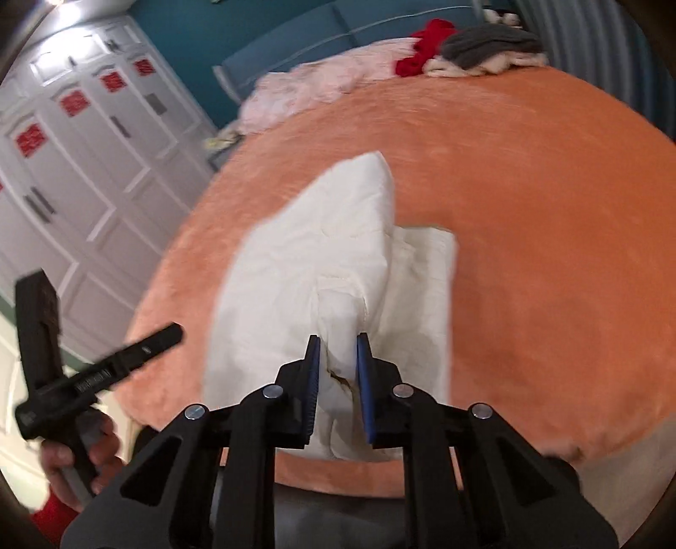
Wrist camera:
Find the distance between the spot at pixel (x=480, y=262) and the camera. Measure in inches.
11.3 inches
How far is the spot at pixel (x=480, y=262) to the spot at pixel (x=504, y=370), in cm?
13.7 centimeters
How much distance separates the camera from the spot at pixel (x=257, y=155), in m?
1.041 meters
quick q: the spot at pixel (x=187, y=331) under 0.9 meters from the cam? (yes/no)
yes
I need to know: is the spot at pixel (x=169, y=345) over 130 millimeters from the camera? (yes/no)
yes
